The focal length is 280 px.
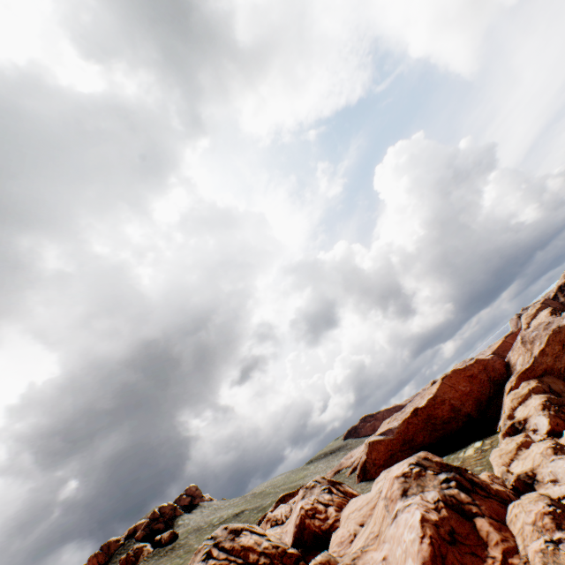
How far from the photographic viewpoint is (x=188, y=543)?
60.6m

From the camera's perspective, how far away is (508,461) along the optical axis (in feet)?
95.8

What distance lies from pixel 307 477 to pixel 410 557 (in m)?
67.8

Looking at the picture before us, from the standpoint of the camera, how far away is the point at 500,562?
16.3m

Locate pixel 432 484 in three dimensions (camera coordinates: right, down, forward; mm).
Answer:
(12208, 16457, 23047)

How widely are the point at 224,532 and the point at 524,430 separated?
40.4 m

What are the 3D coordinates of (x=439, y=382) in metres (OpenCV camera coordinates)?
(31.98, 20.45, 57.66)

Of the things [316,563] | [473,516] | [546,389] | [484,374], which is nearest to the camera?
[473,516]

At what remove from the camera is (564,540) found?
1548 centimetres

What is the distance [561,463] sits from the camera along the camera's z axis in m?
23.9

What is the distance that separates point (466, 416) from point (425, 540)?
46.8m

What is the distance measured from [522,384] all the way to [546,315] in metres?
37.9

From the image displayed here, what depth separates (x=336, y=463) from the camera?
77.3 m

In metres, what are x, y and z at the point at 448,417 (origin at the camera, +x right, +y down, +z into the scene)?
(31.66, 25.75, 54.03)

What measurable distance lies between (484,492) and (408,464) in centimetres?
601

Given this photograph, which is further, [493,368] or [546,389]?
[493,368]

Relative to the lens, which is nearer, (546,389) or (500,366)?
(546,389)

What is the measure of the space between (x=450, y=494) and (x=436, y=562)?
6255 millimetres

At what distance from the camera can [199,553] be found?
34.4m

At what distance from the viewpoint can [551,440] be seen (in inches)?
1055

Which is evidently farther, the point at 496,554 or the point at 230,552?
the point at 230,552

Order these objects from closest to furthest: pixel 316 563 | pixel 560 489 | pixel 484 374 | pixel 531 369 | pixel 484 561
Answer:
pixel 484 561
pixel 560 489
pixel 316 563
pixel 531 369
pixel 484 374

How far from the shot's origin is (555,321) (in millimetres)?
49469
